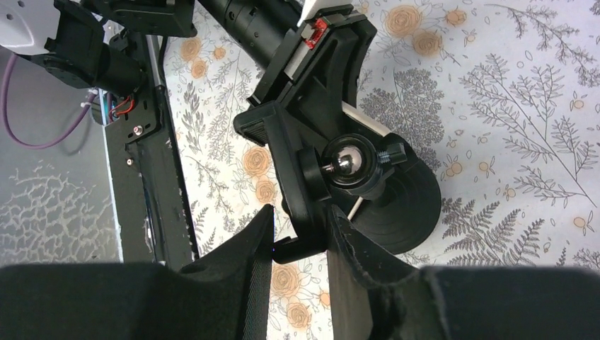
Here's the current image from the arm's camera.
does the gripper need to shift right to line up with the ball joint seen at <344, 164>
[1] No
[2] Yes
2
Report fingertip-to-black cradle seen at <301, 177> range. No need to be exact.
2 centimeters
